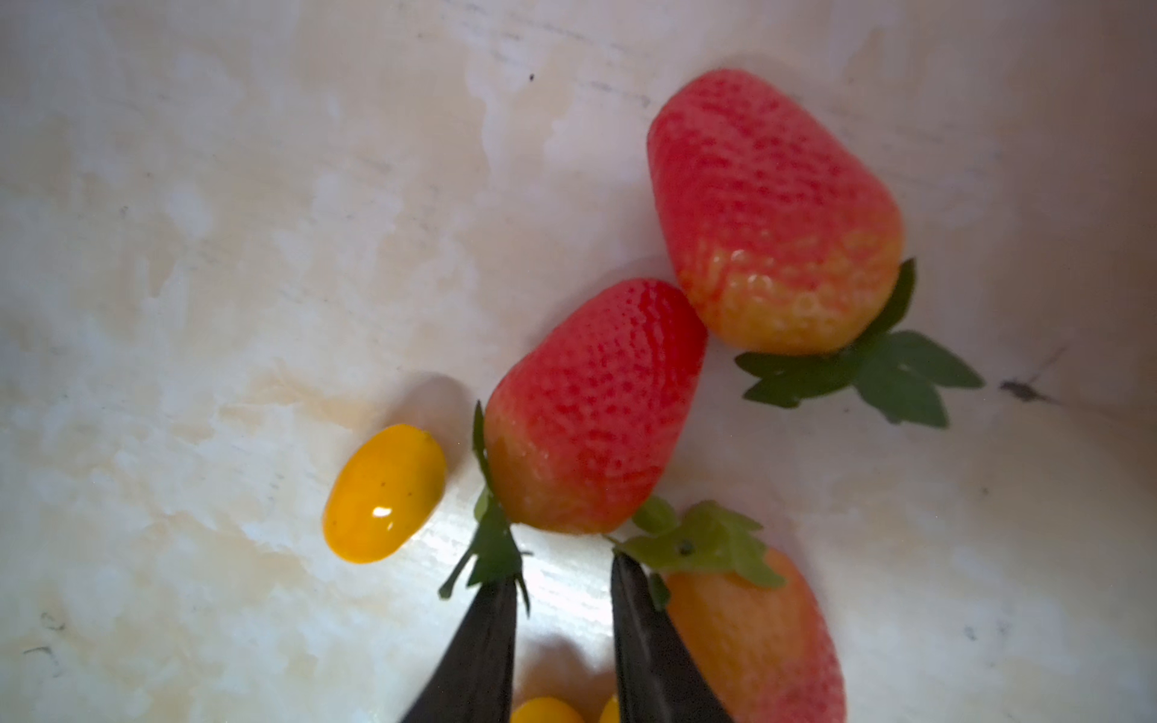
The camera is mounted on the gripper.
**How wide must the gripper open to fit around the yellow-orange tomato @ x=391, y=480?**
2.3 cm

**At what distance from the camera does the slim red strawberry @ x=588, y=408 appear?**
8.5 cm

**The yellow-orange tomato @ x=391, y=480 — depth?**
9.8 cm

